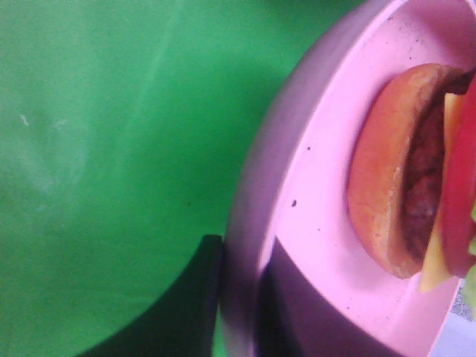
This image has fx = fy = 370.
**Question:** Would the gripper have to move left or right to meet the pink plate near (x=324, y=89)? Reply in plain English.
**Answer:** From the hand's current position, the pink plate near (x=324, y=89) is to the right.

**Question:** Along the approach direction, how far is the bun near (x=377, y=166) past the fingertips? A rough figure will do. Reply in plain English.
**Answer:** Looking down the gripper's axis, the fingertips are behind the bun near (x=377, y=166) by 4 cm.

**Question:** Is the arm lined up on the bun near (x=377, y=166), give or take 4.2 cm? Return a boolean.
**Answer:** false

